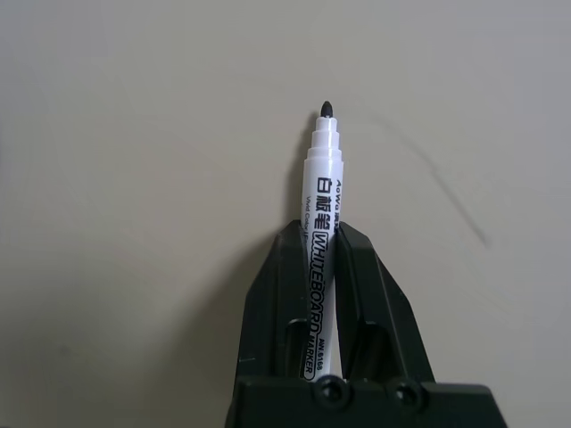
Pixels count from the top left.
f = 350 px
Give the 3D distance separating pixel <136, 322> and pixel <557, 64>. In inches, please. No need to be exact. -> 7 in
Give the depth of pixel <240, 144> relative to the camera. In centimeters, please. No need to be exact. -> 13 cm
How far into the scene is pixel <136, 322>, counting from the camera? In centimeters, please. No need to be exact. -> 13 cm
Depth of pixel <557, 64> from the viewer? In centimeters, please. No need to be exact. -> 14 cm
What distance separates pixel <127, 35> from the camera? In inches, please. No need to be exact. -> 5 in
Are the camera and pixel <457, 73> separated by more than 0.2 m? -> No
